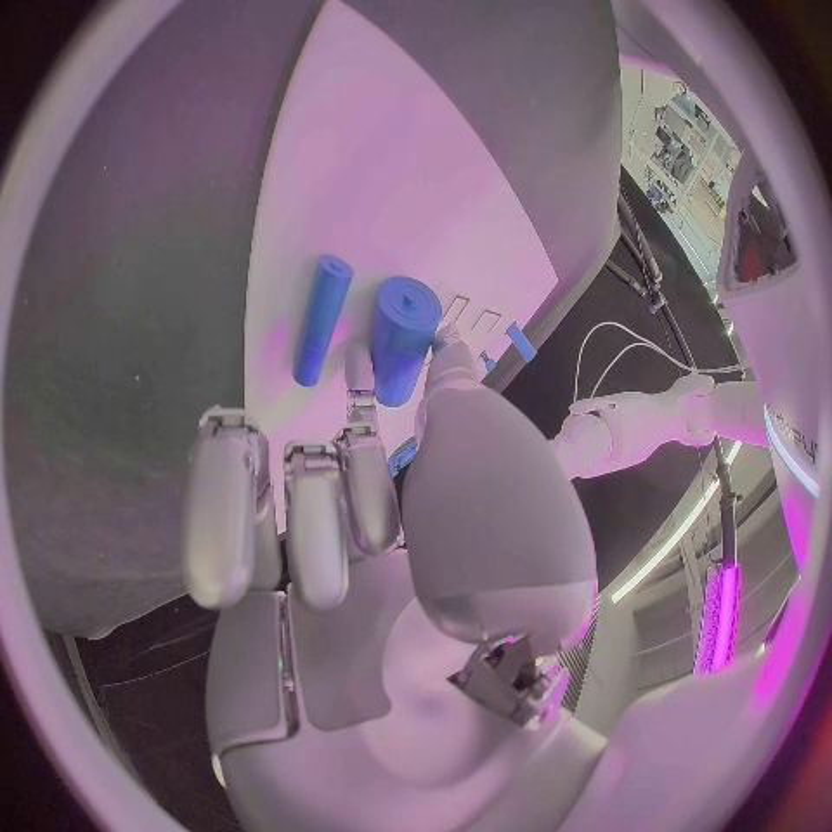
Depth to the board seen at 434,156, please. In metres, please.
0.074 metres, roughly.
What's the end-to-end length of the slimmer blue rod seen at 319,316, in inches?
It's about 1.9 inches long.
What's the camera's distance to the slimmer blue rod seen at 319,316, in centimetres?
That's 8.5 centimetres.
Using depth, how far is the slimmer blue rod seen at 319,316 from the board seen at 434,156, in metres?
Best guess: 0.071 metres.
